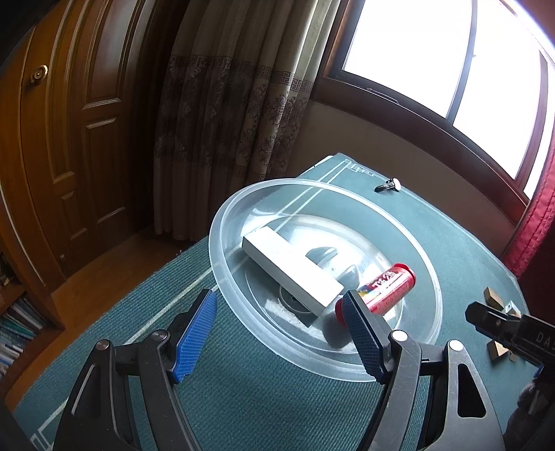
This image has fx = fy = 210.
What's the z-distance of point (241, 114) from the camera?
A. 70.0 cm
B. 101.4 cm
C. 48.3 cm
A. 70.0 cm
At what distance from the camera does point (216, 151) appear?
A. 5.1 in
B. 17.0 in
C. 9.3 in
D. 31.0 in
D. 31.0 in
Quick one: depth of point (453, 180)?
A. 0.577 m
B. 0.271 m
A. 0.577 m
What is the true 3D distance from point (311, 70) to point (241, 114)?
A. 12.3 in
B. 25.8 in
A. 12.3 in
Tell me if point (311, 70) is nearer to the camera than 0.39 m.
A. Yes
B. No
B. No
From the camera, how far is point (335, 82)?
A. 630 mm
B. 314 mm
A. 630 mm
